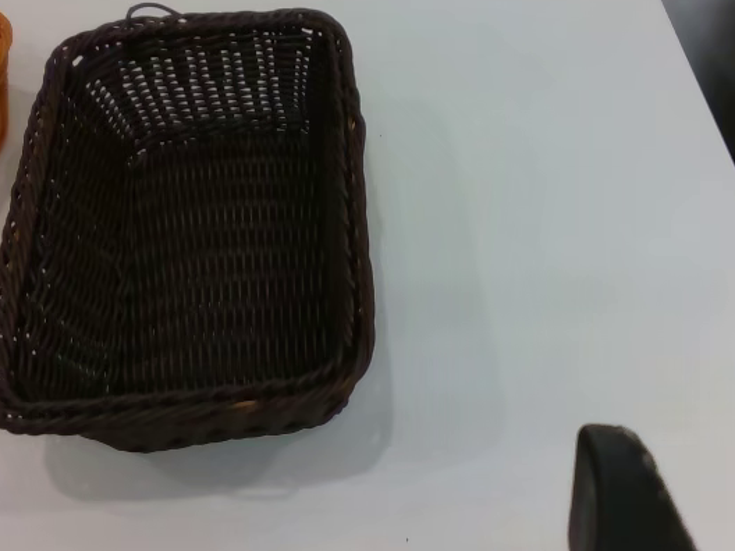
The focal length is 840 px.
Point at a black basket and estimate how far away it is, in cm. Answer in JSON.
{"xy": [181, 233], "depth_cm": 59.3}
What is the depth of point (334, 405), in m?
0.441
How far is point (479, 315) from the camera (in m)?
0.555
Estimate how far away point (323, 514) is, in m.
0.481
